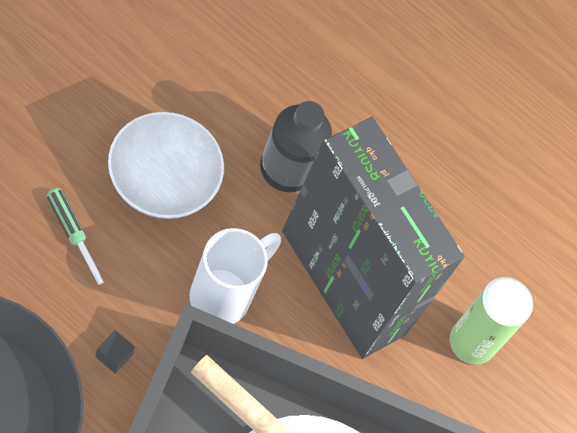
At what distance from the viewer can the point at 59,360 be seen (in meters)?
1.675

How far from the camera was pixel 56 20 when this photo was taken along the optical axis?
6.112ft

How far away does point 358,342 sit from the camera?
5.763 ft

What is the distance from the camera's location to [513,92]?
1.934 meters

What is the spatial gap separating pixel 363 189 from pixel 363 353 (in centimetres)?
24.1

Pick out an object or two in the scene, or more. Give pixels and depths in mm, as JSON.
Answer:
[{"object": "cube", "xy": [115, 351], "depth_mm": 1694}, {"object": "can", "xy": [491, 320], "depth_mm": 1675}]

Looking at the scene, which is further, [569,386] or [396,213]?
[569,386]

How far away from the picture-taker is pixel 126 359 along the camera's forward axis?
1708 millimetres

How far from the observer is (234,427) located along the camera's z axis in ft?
5.613

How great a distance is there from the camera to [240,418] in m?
1.677

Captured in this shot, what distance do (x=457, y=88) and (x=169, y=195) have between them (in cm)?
37.0

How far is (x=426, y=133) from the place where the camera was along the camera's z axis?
1.891m

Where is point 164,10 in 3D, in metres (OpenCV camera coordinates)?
(-0.141, -0.235, 1.893)

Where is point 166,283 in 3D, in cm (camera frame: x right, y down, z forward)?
(-12.9, 7.2, 176.3)

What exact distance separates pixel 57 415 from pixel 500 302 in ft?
1.517

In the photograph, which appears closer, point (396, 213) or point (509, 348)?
point (396, 213)

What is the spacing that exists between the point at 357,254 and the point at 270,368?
158 mm

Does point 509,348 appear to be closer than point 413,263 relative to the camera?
No
